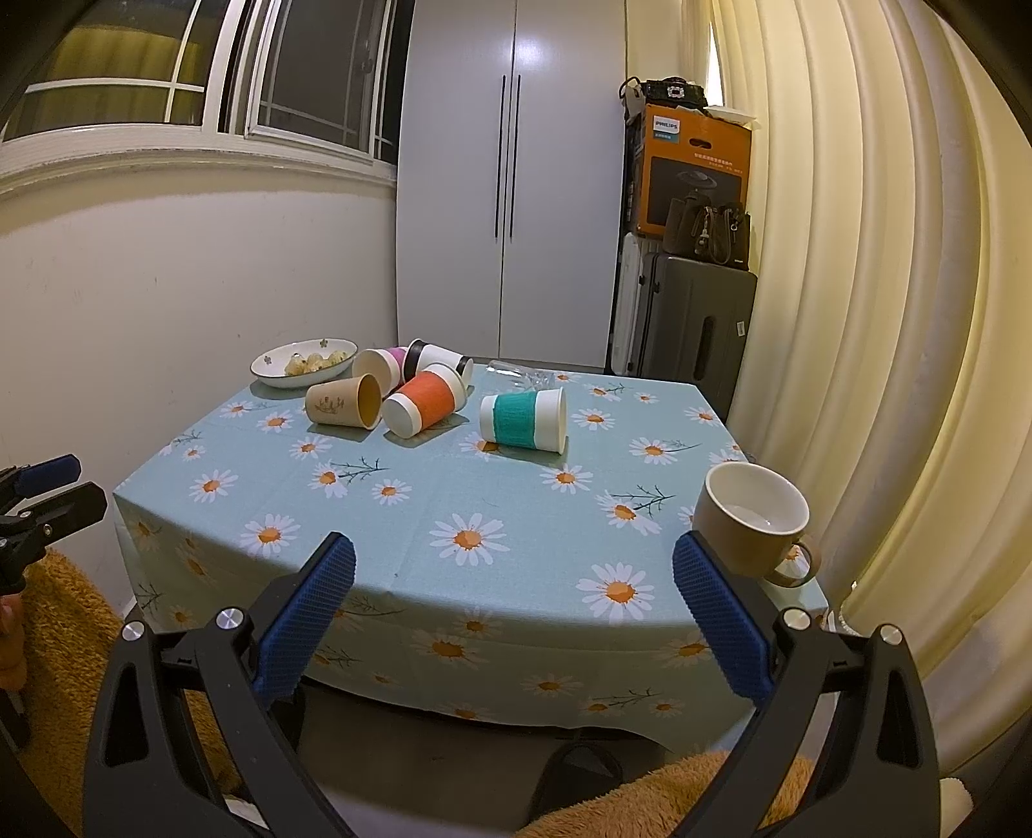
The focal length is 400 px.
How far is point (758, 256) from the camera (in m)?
1.069
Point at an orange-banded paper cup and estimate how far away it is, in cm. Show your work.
Pixel: (435, 394)
Edge pixels: (385, 420), (460, 378)
Apparent span = √((460 − 385)² + (420 − 378)²) = 86 px
Physical span ≈ 10.8 cm
Depth = focal length × physical span / apparent span = 400 × 10.8 / 86 = 50.2 cm
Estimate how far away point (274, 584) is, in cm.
7.8
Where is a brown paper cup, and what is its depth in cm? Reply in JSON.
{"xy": [349, 403], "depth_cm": 44.4}
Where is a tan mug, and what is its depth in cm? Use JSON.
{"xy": [754, 539], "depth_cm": 24.2}
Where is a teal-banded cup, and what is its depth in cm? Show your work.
Pixel: (524, 420)
Edge pixels: (479, 420), (565, 420)
Apparent span = 565 − 479 = 86 px
Physical span ≈ 9.6 cm
Depth = focal length × physical span / apparent span = 400 × 9.6 / 86 = 44.7 cm
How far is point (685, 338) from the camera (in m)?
1.203
